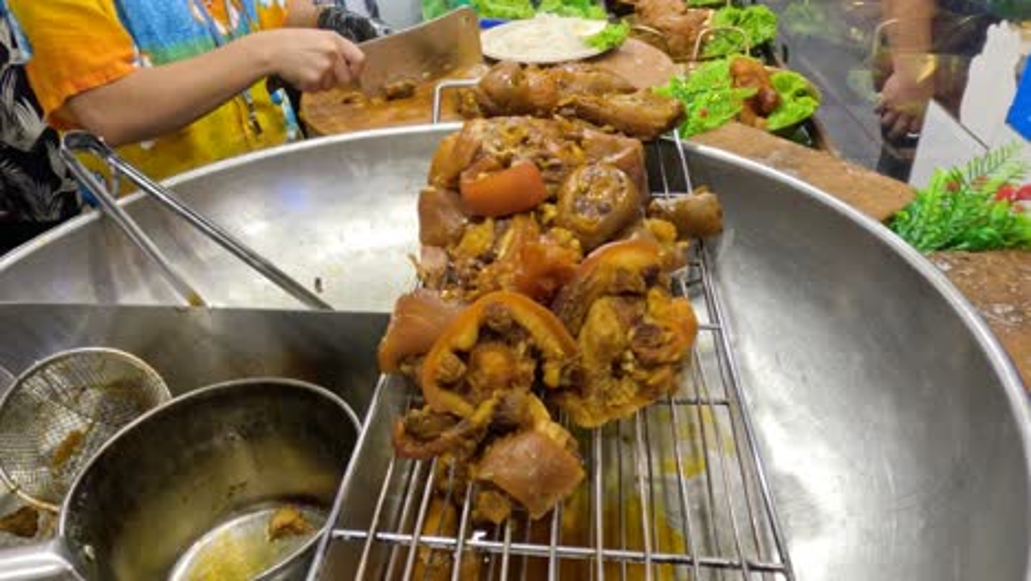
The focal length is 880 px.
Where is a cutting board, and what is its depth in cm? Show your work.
Position in the image: (419, 106)
Endpoints: (305, 119), (670, 62)
Apparent size = √((670 − 305)² + (119 − 62)²) = 369 px
Physical size ≈ 48.8 cm
Distance from the camera = focal length × physical size ÷ apparent size = 880 × 48.8 ÷ 369 = 116.4 cm
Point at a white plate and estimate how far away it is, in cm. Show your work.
Position in the image: (543, 40)
Endpoints: (483, 42), (604, 25)
Apparent size = √((604 − 483)² + (42 − 25)²) = 122 px
Physical size ≈ 19.1 cm
Distance from the camera = focal length × physical size ÷ apparent size = 880 × 19.1 ÷ 122 = 137.8 cm
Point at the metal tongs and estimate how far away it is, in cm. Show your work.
Position in the image: (175, 207)
Endpoints: (62, 150), (331, 309)
Apparent size = √((331 − 62)² + (309 − 150)²) = 312 px
Physical size ≈ 25.7 cm
Distance from the camera = focal length × physical size ÷ apparent size = 880 × 25.7 ÷ 312 = 72.5 cm
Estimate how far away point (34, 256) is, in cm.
76.2
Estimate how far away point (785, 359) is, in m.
0.72
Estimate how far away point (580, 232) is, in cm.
65.2
